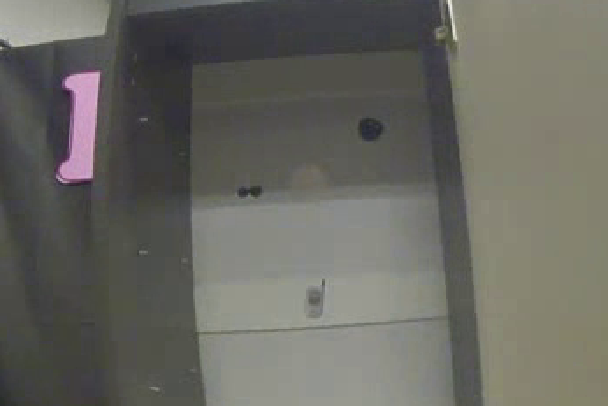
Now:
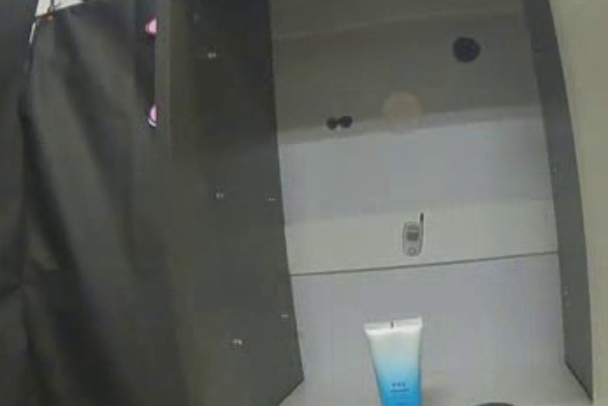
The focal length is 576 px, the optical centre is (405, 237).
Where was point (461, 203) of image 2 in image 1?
[360, 271]
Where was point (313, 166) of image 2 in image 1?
[224, 230]
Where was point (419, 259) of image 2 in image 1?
[320, 321]
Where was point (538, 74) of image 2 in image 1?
[435, 155]
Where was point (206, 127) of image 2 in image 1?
[135, 185]
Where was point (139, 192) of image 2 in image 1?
[44, 246]
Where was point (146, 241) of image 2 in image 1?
[49, 295]
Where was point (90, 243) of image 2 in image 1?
out of view
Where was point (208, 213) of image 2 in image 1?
[133, 267]
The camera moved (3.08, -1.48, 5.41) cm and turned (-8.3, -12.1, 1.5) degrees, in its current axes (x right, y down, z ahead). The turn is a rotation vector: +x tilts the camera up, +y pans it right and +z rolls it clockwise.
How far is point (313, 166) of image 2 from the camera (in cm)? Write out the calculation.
In image 1: (224, 230)
Lens distortion: too large to triangulate
Depth by eye ≈ 71.6 cm
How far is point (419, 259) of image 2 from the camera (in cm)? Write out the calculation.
In image 1: (320, 321)
Lens distortion: too large to triangulate
Depth by eye ≈ 70.1 cm
